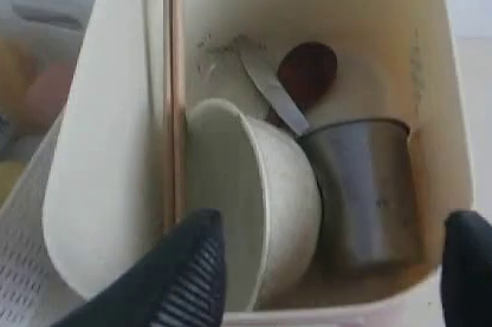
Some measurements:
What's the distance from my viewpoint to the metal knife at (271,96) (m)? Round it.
0.42 metres.
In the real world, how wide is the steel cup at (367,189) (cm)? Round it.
5 centimetres.
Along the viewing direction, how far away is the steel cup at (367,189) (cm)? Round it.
32 centimetres.
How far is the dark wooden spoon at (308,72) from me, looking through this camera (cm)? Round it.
41 centimetres.
